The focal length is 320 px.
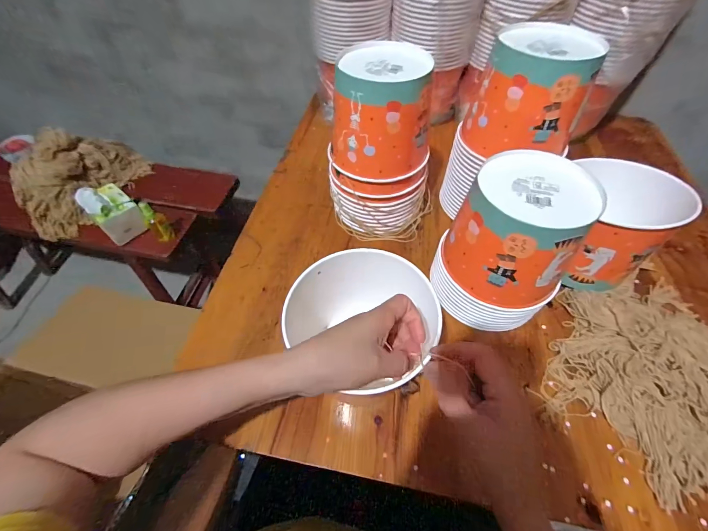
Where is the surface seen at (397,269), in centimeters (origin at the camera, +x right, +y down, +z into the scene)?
(5.2, 0.4, 37.7)

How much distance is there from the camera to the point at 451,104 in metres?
0.730

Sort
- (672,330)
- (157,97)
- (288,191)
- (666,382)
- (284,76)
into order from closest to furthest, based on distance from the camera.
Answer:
(666,382) → (672,330) → (288,191) → (284,76) → (157,97)

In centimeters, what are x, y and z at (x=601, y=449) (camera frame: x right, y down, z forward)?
(29.0, 21.6, 37.1)

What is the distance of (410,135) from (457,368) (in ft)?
1.095

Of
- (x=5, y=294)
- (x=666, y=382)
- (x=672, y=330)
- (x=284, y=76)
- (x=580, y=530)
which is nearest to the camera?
(x=580, y=530)

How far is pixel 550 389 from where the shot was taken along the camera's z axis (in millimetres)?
407

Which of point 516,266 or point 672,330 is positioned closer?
point 516,266

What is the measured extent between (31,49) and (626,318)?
1.437 m

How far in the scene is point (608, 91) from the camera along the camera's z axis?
0.635m

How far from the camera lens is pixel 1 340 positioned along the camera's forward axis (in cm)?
118.4

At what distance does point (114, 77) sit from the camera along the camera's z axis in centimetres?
101.2

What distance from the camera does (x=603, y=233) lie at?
400mm

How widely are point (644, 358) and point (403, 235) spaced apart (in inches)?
14.39

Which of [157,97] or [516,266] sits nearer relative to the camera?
[516,266]

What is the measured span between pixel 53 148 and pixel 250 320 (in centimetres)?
85.7

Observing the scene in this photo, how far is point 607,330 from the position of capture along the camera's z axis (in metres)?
0.426

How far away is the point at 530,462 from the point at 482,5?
751 millimetres

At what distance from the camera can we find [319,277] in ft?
1.254

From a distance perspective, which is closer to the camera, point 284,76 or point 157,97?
point 284,76

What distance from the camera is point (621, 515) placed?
13.22 inches

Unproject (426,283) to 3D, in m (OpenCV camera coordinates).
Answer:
(0.081, 0.020, 0.354)

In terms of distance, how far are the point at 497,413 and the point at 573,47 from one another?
469 mm
